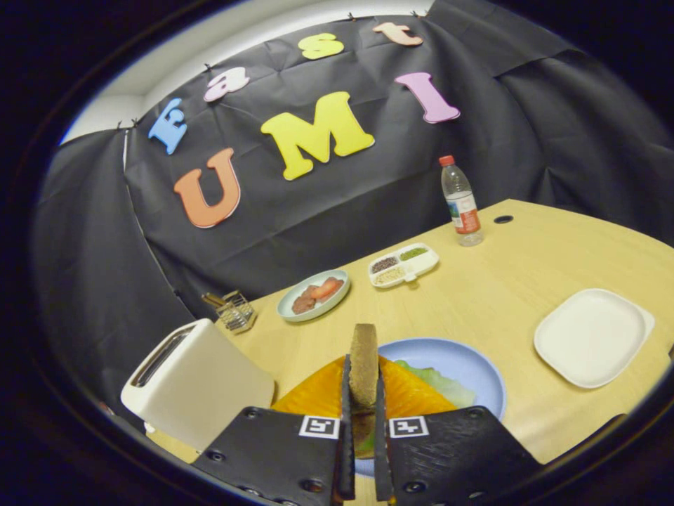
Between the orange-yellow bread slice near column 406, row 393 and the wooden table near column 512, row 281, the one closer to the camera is the orange-yellow bread slice.
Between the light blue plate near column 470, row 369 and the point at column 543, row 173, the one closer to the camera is the light blue plate near column 470, row 369.
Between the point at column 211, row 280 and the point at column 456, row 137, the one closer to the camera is the point at column 456, row 137.
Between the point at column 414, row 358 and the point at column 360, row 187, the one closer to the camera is the point at column 414, row 358.
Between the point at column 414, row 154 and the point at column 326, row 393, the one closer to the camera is the point at column 326, row 393.
